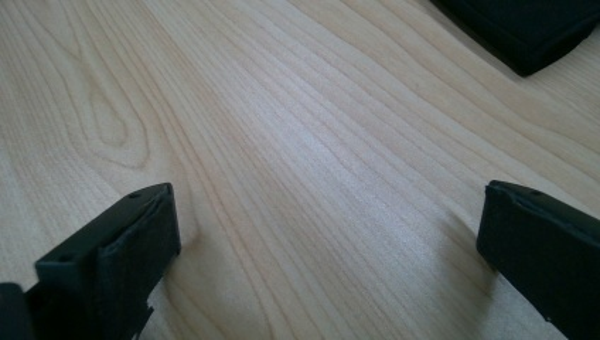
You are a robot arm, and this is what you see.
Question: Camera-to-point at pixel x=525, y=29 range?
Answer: Somewhere near 126 mm.

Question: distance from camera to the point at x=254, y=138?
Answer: Its depth is about 114 mm.

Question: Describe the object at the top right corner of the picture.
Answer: It is a flat black item with a rounded corner, only partly in view.

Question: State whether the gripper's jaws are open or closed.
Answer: Open

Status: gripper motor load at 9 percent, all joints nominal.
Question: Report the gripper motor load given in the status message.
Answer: The gripper motor load is 9 percent.

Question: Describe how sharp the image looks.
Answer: The image is somewhat soft and grainy, but the wood grain is still visible.

